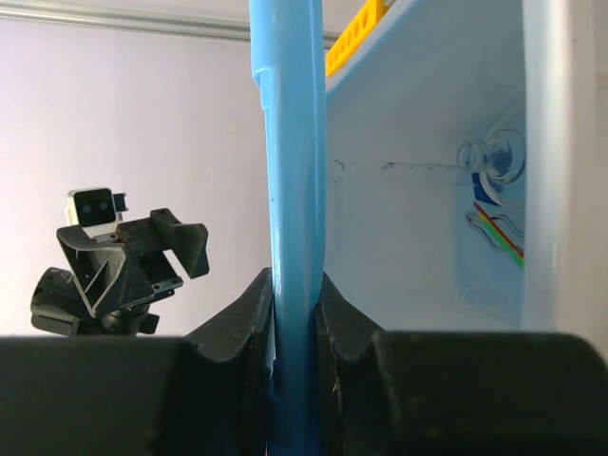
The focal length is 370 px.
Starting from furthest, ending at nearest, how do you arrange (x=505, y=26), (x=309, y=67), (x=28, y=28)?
(x=28, y=28) > (x=505, y=26) > (x=309, y=67)

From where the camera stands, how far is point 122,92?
2.470ft

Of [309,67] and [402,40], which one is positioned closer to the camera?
[309,67]

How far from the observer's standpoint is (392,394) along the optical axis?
0.032 meters

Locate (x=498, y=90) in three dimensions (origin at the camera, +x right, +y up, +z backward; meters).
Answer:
(0.151, 0.107, -0.279)

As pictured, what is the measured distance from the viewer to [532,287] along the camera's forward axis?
10.8 centimetres

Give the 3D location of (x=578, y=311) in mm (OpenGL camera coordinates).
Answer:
(80, -23, -106)

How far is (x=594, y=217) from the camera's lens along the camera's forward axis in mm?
107

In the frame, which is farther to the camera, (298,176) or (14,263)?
(14,263)

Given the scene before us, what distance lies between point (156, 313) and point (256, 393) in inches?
32.19

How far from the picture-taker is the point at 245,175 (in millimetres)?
825

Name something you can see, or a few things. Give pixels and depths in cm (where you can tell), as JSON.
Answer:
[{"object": "yellow rack", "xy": [356, 33], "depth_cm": 50.4}, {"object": "clear glass flask", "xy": [494, 157]}]

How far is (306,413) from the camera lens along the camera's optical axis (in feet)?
0.336

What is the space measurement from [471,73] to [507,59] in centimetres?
2.6

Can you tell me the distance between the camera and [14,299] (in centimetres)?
75.2

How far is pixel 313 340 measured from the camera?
10.2 cm

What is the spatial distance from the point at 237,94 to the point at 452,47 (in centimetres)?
65.1
